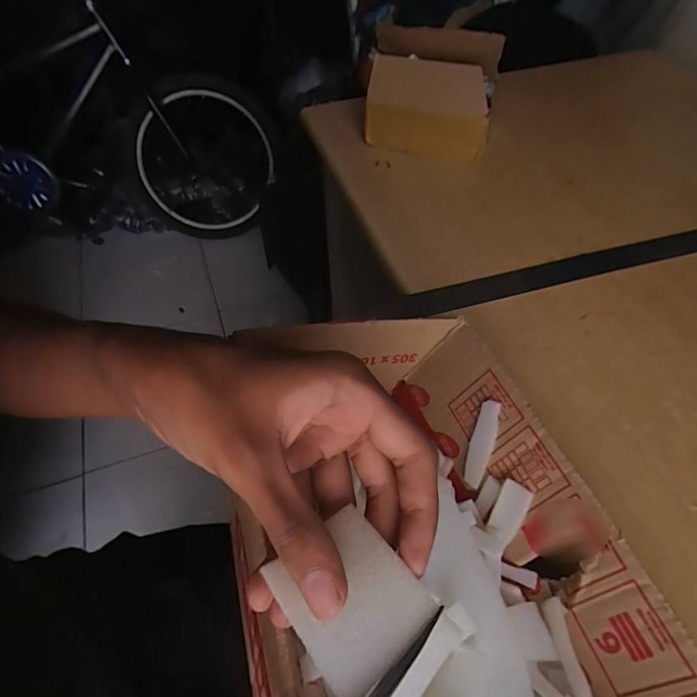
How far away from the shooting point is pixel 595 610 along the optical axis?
8.95 inches

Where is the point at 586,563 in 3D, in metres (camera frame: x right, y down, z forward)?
(0.124, 0.111, 0.233)

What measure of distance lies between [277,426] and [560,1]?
139.9 centimetres

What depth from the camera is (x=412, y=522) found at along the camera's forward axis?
17.1 centimetres

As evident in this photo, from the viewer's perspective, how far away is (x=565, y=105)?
0.609 metres

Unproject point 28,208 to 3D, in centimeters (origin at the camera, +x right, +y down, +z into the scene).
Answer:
(-91.8, -40.2, 128.7)

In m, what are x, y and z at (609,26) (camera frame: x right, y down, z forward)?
(0.561, -0.691, 0.964)

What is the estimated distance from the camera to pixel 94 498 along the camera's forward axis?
1.072 m

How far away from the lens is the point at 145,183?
1371 millimetres

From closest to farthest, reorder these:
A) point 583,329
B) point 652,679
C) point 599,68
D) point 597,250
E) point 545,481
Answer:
point 652,679
point 545,481
point 583,329
point 597,250
point 599,68

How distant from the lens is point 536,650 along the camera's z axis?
0.228 metres

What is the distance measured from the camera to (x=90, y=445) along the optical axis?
105.5 cm

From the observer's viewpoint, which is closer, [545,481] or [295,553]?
[295,553]

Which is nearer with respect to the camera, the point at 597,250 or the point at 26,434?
the point at 597,250

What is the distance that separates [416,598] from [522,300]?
0.300m

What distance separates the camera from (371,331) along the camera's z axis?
1.008ft

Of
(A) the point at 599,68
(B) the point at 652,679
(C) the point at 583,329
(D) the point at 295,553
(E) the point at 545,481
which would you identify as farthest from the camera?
(A) the point at 599,68

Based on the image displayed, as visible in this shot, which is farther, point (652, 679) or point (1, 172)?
point (1, 172)

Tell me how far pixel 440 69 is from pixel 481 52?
4.3cm

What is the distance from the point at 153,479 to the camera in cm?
109.1

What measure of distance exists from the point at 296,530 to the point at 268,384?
0.052 m

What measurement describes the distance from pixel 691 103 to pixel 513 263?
1.377 ft

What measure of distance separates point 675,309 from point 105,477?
45.45 inches
